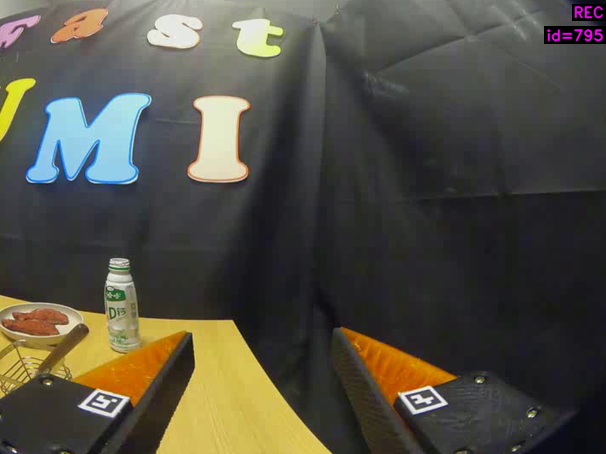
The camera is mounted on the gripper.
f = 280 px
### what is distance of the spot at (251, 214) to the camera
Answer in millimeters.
735 millimetres

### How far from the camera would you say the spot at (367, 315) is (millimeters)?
636 millimetres

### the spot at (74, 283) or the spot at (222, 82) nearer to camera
the spot at (74, 283)

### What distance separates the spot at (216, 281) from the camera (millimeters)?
687 millimetres

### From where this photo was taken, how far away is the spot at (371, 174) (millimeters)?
660 millimetres

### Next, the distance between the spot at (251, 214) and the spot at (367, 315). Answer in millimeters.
421 millimetres

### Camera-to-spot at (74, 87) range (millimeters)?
514 millimetres

